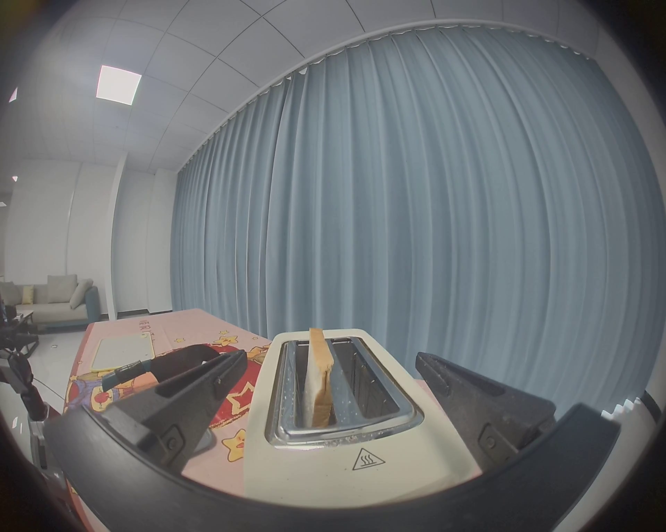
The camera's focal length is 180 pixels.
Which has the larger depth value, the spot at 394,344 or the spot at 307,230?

spot at 307,230

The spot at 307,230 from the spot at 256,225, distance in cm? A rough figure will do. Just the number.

48

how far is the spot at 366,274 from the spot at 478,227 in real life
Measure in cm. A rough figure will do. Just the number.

59

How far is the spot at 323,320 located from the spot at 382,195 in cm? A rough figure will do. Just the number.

77

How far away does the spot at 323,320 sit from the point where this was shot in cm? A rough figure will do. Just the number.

103

